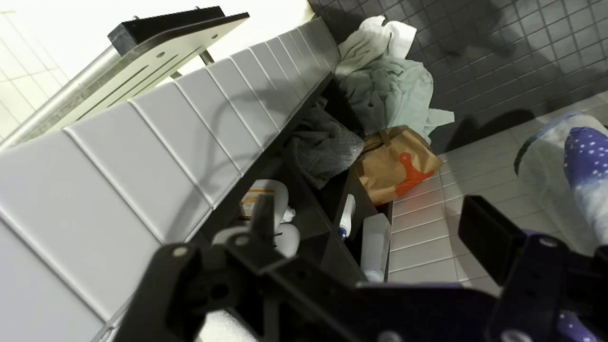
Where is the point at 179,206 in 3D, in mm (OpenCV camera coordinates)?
(-121, 34, 340)

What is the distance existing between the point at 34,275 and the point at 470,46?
1142 millimetres

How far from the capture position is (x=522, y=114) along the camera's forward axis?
1.097 metres

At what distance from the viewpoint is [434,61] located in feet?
3.541

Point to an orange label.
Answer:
(250,199)

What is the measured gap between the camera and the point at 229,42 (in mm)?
1135

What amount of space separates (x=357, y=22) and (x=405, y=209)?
1.952ft

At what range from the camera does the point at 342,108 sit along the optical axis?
1.101 meters

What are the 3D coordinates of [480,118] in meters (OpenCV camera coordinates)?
(0.572, -0.171, 1.127)

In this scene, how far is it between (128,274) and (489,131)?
1.162 m

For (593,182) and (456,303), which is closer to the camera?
(456,303)

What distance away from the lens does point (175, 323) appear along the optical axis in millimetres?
81

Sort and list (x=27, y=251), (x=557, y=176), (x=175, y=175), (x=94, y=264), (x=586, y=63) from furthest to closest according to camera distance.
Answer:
(x=586, y=63) → (x=557, y=176) → (x=175, y=175) → (x=94, y=264) → (x=27, y=251)

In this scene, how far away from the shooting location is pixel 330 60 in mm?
992

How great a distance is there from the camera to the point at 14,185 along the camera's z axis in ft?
0.776

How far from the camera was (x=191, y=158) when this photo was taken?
37.4cm

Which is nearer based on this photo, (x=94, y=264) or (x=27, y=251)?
(x=27, y=251)

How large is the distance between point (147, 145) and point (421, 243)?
2.347 ft
